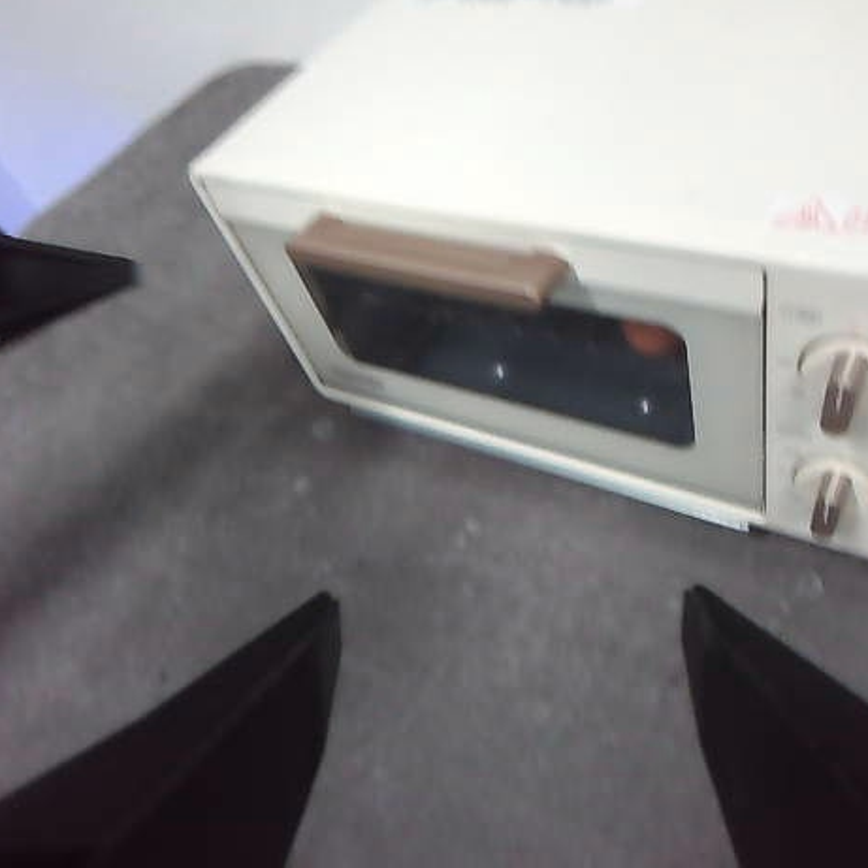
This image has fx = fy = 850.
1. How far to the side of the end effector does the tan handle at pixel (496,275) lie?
Left by 0.2 in.
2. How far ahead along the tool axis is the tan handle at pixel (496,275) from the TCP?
9.2 in.
